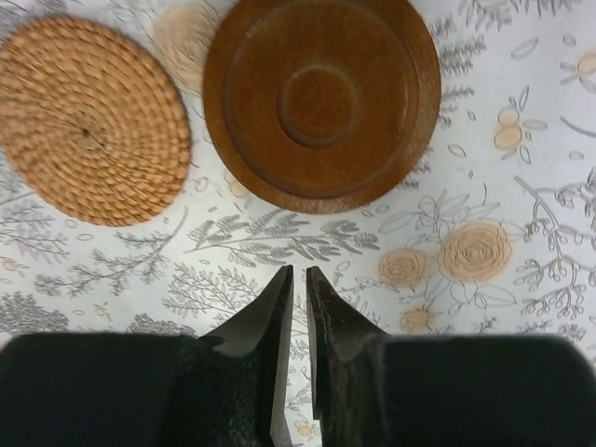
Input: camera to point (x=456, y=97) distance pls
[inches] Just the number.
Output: 6.7
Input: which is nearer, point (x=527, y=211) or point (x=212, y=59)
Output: point (x=212, y=59)
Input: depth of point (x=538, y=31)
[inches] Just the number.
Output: 6.2
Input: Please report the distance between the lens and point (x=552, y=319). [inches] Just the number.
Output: 8.7
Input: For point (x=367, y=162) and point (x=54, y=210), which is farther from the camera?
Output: point (x=54, y=210)
